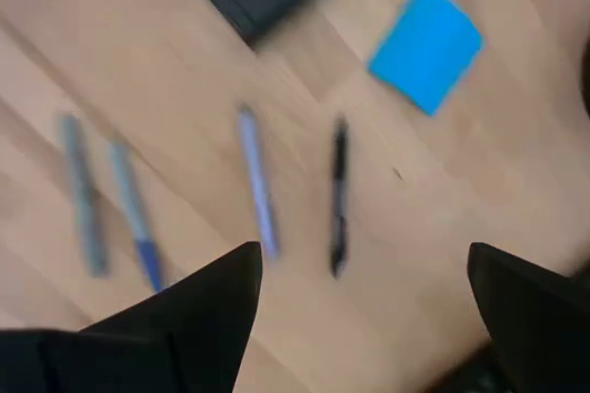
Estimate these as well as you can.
Input: Would pushing the black pen at x=340, y=138 to the right, as seen from the camera, move it toward the grey pen at x=71, y=133?
Output: no
Input: If the robot visits the blue pen at x=147, y=249 first and then the black pen at x=340, y=138, which way does it travel between them, left or right?
Output: right
Input: Would an arrow drawn from the gripper pointing away from the grey pen at x=71, y=133 aim to the left or right?
Output: right
